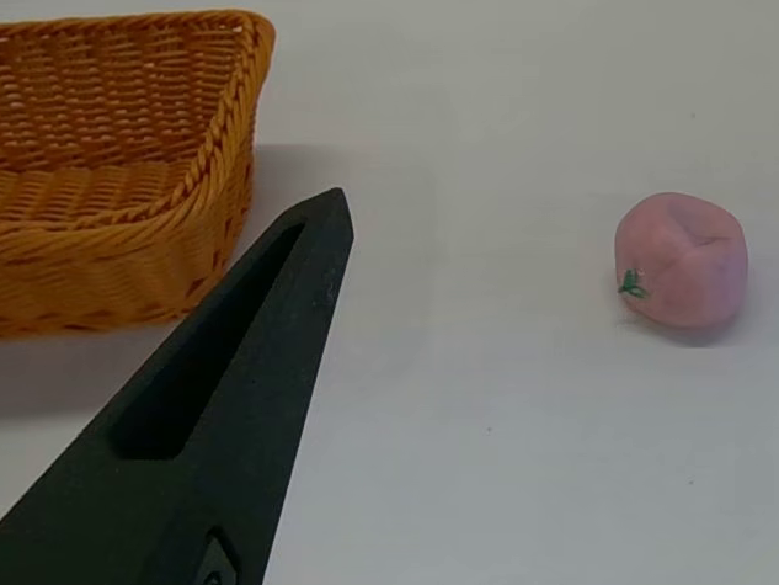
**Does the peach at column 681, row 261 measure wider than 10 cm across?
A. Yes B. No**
B

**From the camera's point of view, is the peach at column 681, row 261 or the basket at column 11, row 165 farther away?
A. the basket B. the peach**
A

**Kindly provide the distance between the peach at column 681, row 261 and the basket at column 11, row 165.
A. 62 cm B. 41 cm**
B

